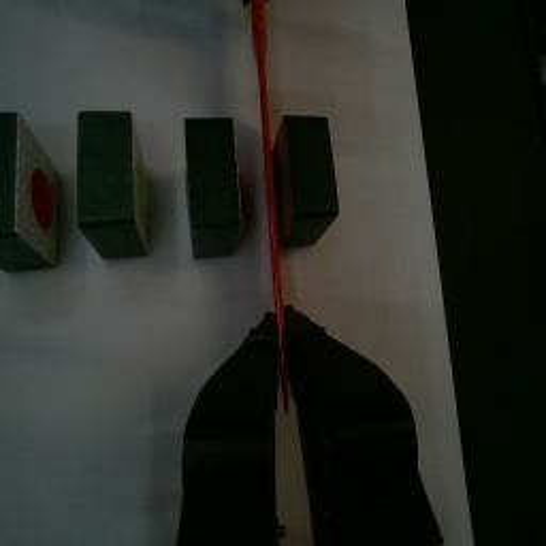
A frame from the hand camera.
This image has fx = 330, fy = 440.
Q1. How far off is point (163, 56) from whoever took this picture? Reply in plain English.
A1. Looking through the camera, point (163, 56) is about 0.160 meters away.

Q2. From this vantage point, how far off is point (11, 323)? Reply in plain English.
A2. Seen from the camera, point (11, 323) lies at a depth of 0.131 meters.

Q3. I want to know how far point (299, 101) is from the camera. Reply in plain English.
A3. In this image, the depth of point (299, 101) is roughly 0.169 meters.

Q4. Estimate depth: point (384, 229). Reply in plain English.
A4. The distance from the camera to point (384, 229) is 0.166 meters.

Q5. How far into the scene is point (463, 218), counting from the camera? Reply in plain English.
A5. Looking through the camera, point (463, 218) is about 0.175 meters away.

